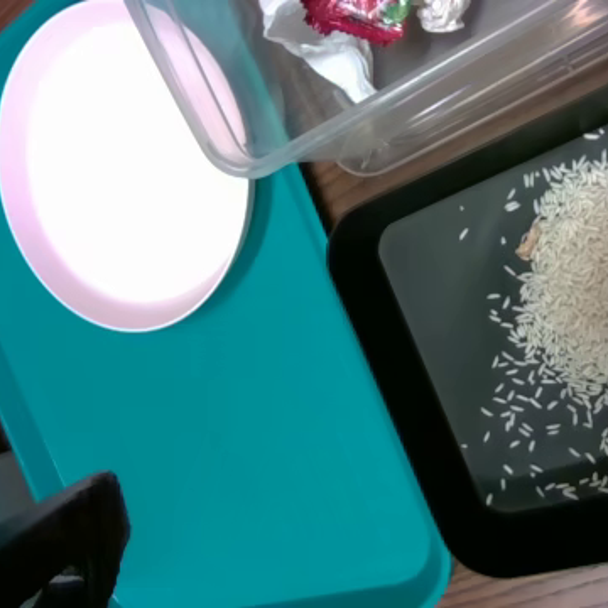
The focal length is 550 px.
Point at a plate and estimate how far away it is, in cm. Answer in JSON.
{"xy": [120, 169], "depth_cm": 33.2}
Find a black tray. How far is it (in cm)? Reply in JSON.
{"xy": [402, 325], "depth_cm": 29.2}
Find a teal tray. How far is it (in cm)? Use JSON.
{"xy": [238, 441], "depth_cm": 34.5}
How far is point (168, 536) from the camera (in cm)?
38.3
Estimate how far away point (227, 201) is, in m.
0.309
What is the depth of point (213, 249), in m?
0.318
